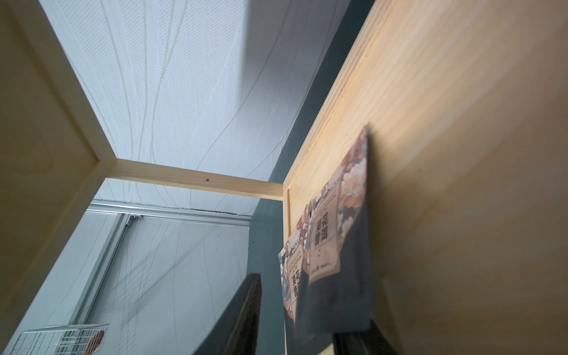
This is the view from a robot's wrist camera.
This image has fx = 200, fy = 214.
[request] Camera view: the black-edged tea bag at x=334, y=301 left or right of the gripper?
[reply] Right
